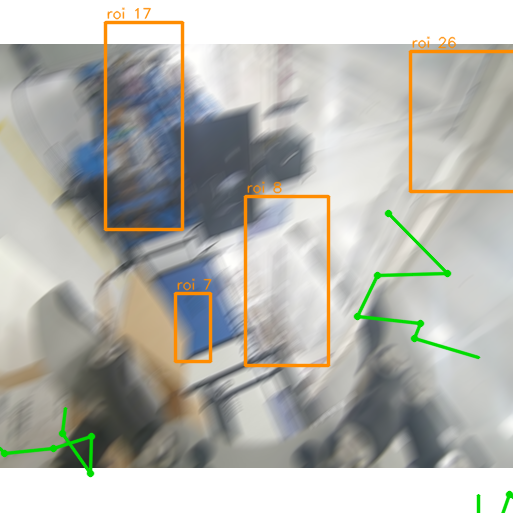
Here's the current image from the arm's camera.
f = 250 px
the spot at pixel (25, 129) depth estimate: 1.9 m
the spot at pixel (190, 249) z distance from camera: 3.6 m
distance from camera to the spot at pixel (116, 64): 4.6 m
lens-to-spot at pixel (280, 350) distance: 1.1 m
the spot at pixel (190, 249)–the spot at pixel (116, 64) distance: 3.8 m
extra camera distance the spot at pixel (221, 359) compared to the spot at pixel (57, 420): 2.9 m
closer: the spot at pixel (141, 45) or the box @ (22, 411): the box @ (22, 411)
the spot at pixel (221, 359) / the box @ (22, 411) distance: 3.1 m
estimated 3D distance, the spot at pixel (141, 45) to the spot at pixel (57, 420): 3.5 m
